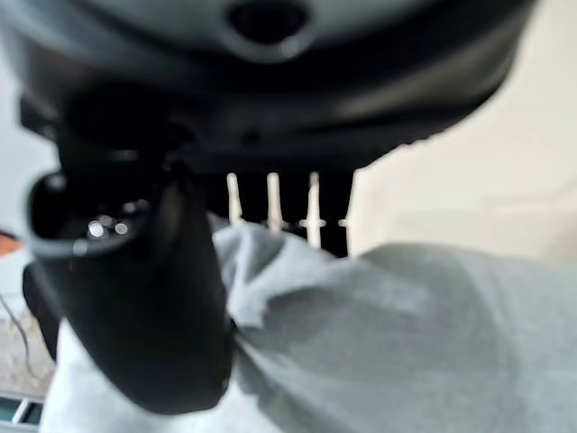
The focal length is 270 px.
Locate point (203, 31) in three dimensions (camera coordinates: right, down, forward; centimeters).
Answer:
(-1.3, -3.0, 4.1)

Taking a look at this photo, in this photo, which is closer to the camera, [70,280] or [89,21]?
[89,21]

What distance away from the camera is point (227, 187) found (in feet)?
0.396

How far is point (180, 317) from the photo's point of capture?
74 mm

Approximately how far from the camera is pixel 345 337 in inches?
4.86

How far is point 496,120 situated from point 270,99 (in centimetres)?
43.7

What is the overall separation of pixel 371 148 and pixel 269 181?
0.063m

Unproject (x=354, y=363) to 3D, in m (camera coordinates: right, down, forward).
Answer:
(0.030, 0.061, 0.121)

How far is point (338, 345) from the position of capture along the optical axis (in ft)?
0.405

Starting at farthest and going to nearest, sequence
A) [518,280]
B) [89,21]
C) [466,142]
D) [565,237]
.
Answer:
[466,142], [565,237], [518,280], [89,21]

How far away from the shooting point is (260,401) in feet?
0.425

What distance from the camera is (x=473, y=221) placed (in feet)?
1.125

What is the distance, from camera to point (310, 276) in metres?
0.130

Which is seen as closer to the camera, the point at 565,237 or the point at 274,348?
the point at 274,348

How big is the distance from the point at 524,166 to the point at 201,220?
15.19 inches

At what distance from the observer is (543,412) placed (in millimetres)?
101

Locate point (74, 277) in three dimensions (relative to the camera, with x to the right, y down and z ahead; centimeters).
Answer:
(-4.7, 1.1, 6.0)

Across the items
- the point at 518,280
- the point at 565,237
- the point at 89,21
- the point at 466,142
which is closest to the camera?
the point at 89,21

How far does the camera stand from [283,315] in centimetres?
12.7

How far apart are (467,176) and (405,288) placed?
32.4 centimetres

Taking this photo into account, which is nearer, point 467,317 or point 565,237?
point 467,317

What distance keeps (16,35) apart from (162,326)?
0.064 metres
